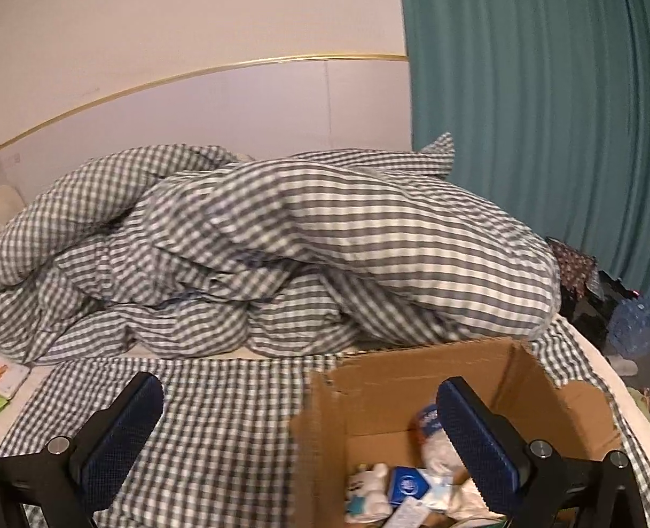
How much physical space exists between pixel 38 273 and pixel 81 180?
0.721 feet

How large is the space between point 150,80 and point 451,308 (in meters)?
1.379

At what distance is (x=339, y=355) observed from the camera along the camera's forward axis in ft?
1.770

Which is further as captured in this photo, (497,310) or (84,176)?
(84,176)

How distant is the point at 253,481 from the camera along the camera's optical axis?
13.77 inches

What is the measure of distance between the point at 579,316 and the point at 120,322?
1982 mm

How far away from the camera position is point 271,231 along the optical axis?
1.512 ft

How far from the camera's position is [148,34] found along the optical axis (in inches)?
38.06

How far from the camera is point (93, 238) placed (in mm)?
542

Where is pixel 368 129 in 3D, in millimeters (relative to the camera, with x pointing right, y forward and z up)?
(182, 1253, 543)

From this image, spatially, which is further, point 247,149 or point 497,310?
point 247,149

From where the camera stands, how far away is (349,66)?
1.123 meters

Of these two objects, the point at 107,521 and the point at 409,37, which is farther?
the point at 409,37

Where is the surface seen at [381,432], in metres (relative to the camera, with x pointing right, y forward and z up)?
(0.079, 0.398, -0.224)

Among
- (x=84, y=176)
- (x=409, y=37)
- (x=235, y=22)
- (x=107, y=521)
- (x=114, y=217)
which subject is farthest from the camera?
(x=409, y=37)

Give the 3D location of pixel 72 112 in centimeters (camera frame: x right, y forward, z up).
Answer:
(-112.8, 105.9, 71.6)

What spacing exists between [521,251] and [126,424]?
17.74 inches

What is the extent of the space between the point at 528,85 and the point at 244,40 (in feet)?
4.279

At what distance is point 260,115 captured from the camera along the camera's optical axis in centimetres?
119.5

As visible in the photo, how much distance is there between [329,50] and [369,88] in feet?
0.720

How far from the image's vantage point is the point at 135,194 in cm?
54.6

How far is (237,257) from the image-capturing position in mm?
510

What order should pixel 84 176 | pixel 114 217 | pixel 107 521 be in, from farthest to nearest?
1. pixel 114 217
2. pixel 84 176
3. pixel 107 521
